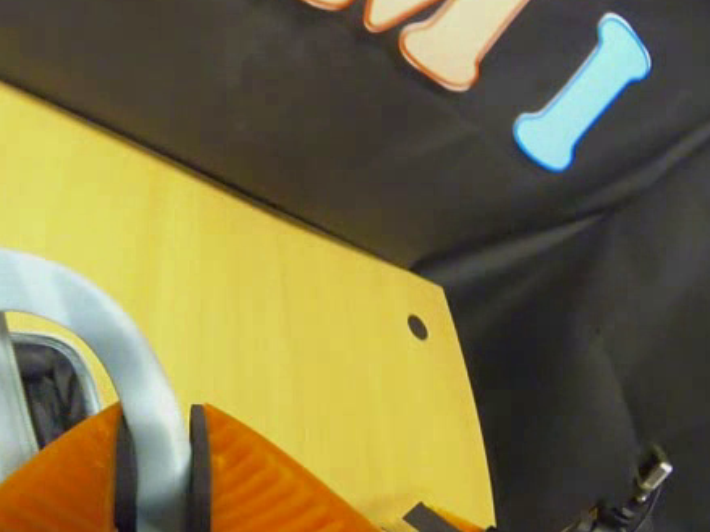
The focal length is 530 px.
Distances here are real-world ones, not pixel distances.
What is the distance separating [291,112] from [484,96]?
0.903 feet

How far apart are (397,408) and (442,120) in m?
0.463

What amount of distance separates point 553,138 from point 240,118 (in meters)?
0.489

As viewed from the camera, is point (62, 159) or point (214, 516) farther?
point (62, 159)

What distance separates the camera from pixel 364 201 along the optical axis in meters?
0.812

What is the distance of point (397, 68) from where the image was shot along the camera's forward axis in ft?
2.021

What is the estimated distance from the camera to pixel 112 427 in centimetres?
11.5

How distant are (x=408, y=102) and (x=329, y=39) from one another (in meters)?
0.154

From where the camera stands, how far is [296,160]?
0.717 metres

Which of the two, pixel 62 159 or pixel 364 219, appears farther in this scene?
pixel 364 219

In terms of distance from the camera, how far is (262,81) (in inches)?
23.30

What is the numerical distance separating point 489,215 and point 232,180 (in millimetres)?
450

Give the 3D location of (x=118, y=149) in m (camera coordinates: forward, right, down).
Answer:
(0.621, -0.311, -0.177)

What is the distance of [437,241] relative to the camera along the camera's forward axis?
3.050ft

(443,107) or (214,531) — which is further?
(443,107)

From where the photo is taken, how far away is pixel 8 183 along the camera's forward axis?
1.503 ft

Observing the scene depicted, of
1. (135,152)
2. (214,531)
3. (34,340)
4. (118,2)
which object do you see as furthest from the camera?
(135,152)

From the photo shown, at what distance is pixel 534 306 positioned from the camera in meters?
1.093

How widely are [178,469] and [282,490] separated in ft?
0.092

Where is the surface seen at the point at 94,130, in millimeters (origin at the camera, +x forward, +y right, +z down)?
(605, -343, -207)

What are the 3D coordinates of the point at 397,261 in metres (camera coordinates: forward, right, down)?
(0.967, 0.080, -0.009)

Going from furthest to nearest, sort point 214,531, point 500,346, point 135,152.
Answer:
point 500,346
point 135,152
point 214,531

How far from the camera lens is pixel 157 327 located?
0.512 metres
